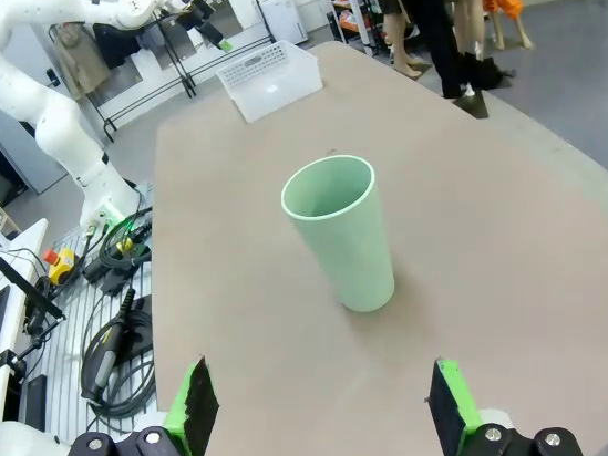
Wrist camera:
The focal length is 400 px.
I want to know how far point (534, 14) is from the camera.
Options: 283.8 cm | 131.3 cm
283.8 cm
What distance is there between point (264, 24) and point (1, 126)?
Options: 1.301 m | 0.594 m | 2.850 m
2.850 m
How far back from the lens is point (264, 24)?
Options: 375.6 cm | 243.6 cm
375.6 cm
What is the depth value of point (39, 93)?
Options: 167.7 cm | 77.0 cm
77.0 cm
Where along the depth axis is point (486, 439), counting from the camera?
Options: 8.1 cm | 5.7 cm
8.1 cm
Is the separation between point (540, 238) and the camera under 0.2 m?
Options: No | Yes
No
